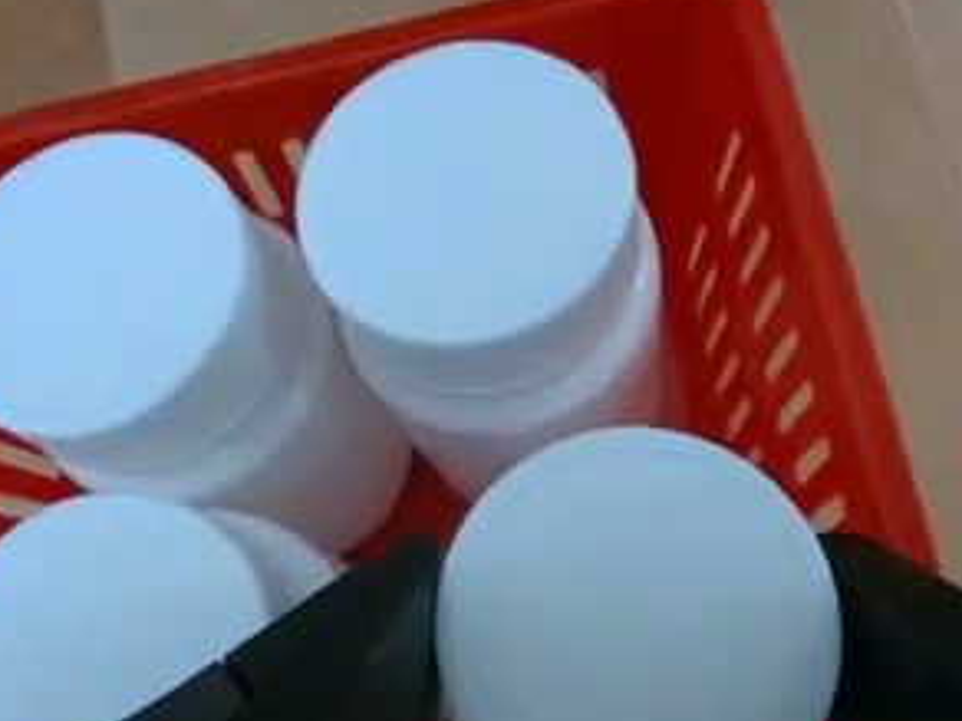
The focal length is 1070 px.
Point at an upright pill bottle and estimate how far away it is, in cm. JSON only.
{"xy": [634, 633], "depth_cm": 8.9}
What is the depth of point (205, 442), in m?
0.117
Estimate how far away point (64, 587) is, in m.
0.102
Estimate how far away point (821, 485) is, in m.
0.128
